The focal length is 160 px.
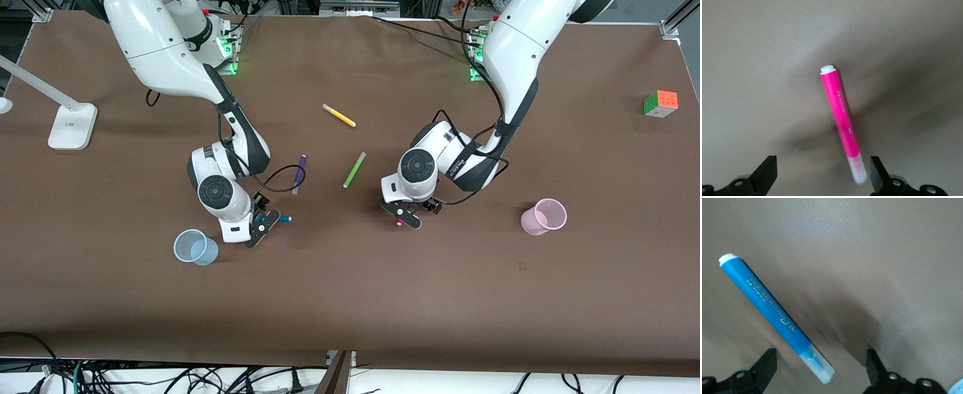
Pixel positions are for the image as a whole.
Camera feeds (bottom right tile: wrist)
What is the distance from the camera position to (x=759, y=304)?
0.407 ft

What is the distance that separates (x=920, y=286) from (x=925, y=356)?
0.066 metres

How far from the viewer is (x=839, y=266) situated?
0.126 m

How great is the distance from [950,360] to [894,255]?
110mm

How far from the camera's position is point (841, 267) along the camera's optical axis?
4.98 inches

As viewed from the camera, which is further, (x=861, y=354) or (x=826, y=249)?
(x=861, y=354)

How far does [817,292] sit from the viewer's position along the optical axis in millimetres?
132

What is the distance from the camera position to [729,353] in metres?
0.146

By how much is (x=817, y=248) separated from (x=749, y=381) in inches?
4.10

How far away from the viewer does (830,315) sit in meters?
0.136

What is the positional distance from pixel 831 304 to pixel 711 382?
0.096 meters

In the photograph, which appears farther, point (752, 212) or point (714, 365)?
point (714, 365)

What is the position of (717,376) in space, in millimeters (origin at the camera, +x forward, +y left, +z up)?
(152, 113, -78)

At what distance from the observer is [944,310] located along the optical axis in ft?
0.435

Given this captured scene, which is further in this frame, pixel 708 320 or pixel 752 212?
pixel 708 320

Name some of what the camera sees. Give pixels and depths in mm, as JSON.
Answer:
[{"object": "blue marker", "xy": [776, 317], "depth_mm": 127}]

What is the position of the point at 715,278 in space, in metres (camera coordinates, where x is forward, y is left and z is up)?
(0.131, 0.099, 0.015)

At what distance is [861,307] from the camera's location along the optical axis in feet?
0.439
